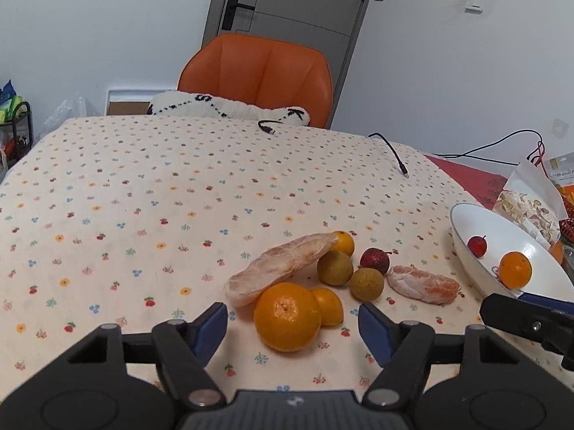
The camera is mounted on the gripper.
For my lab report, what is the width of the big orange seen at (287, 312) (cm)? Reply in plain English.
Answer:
Probably around 3.7 cm.
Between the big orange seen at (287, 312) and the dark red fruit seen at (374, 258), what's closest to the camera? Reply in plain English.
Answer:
The big orange is nearer the lens.
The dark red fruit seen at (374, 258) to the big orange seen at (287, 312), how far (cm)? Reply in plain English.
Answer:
About 10.7 cm.
